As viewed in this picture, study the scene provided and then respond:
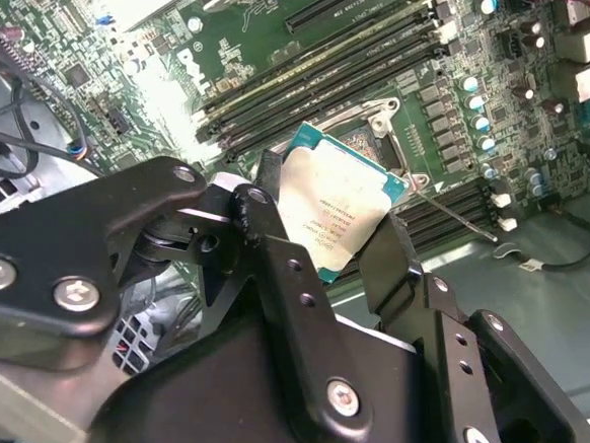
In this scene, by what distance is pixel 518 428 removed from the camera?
9.3 cm

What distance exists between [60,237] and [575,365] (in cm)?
22.5

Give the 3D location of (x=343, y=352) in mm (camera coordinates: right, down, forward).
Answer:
(8, 23, 70)

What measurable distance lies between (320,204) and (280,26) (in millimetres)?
135

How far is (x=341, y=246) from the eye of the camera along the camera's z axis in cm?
15.4

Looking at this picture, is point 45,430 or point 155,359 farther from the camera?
point 155,359

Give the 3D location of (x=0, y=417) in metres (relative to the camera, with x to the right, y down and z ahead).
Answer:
(-0.041, 0.027, 0.056)

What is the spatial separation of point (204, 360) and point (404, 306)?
2.80 inches

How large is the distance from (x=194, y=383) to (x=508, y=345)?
0.274ft

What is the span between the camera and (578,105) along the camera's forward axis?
246 mm

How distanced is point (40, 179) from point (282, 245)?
0.273 m

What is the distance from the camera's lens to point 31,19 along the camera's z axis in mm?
228

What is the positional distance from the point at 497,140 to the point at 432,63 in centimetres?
6.9

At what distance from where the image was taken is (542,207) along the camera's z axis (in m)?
0.283

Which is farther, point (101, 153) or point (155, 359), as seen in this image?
point (155, 359)

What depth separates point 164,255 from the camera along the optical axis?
101mm

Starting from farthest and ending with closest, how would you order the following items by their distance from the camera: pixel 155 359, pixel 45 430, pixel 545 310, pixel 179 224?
pixel 155 359
pixel 545 310
pixel 179 224
pixel 45 430

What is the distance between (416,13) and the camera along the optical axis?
0.221m

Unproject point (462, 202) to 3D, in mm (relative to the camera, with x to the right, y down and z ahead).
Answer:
(117, -13, 277)

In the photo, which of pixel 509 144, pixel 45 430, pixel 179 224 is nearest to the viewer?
pixel 45 430

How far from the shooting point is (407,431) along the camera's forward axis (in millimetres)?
70

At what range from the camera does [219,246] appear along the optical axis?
107 mm

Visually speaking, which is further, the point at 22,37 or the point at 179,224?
the point at 22,37
